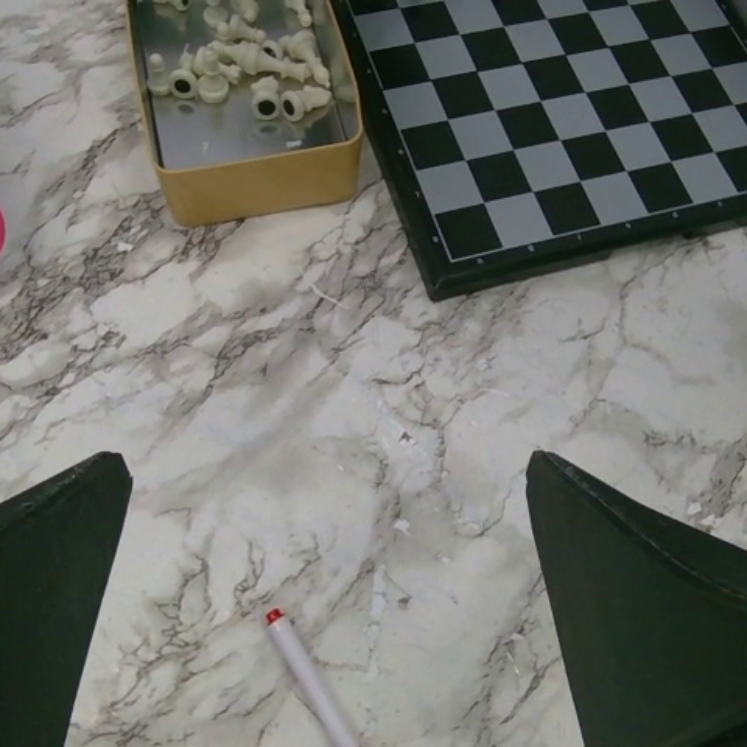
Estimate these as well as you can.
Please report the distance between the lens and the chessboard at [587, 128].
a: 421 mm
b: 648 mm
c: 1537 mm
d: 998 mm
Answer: a: 421 mm
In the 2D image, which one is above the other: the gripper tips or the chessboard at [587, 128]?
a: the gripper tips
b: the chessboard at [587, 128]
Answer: b: the chessboard at [587, 128]
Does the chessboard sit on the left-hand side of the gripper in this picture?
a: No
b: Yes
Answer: a: No
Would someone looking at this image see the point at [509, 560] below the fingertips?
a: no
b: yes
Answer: b: yes
